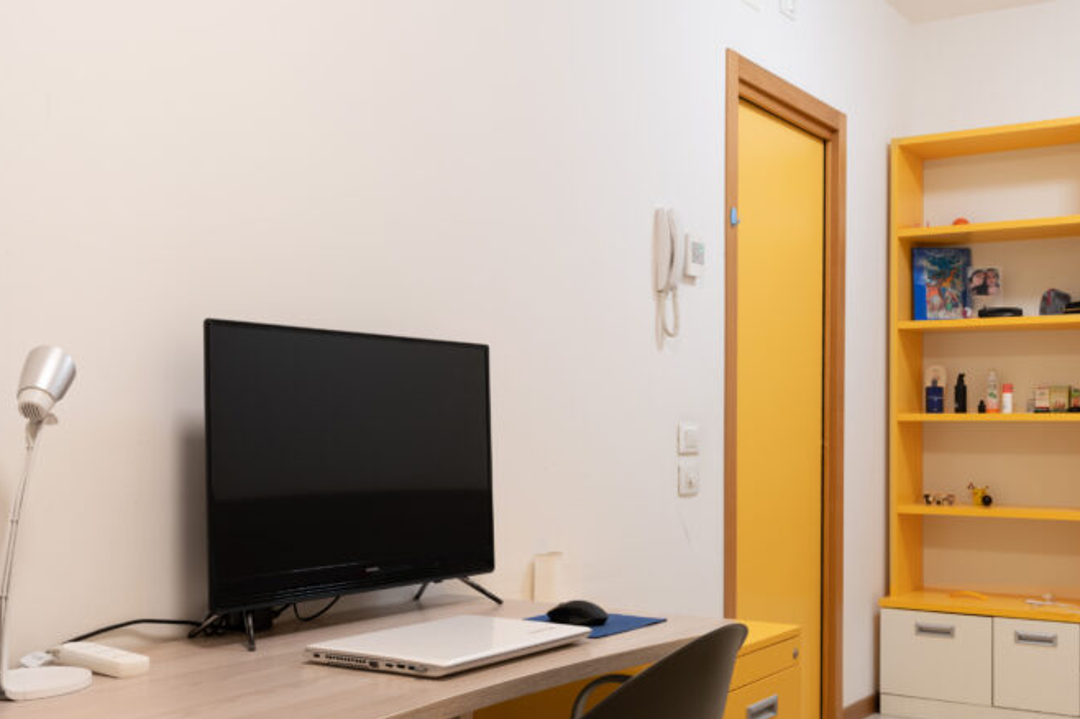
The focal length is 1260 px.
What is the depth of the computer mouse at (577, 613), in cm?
222.2
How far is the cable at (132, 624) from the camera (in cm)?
191.3
